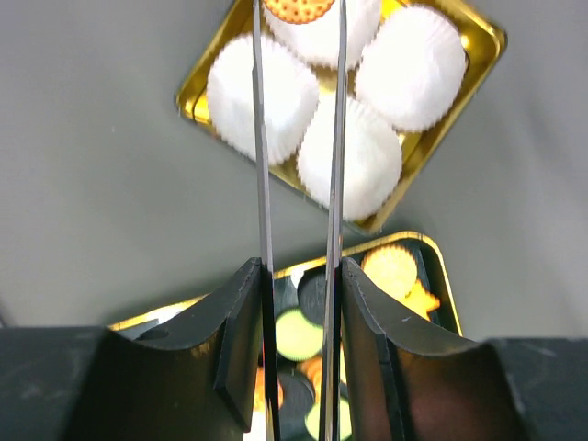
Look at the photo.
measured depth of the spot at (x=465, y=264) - 0.32 metres
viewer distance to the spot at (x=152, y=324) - 0.31 metres
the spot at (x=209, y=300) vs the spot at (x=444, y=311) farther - the spot at (x=444, y=311)
